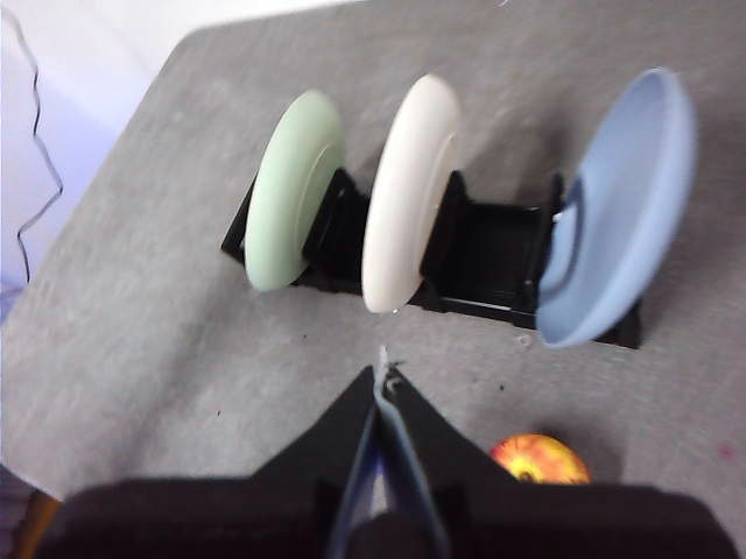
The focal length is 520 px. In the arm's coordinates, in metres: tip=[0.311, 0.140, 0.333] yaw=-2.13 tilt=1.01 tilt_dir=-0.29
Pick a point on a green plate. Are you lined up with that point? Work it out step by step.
Green plate: at (304, 154)
Going straight down, the gripper lands at: (553, 541)
Error right in the picture ~ -0.131 m
Error up in the picture ~ 0.277 m
Picture right, in the arm's axes = (cos(yaw), sin(yaw)) = (cos(-2.13), sin(-2.13)) = (-0.531, -0.848)
Picture up, in the arm's axes = (-sin(yaw), cos(yaw)) = (0.848, -0.531)
Move = error right * picture right + error up * picture up = -0.131 * (-0.531, -0.848) + 0.277 * (0.848, -0.531) = (0.304, -0.036) m
Target = tip + move = (0.311, 0.140) + (0.304, -0.036) = (0.615, 0.104) m
Distance to move = sqrt(0.304**2 + (-0.036)**2) = 0.306 m
Lined up (within 0.02 m)? 0.306 >= 0.02, so no
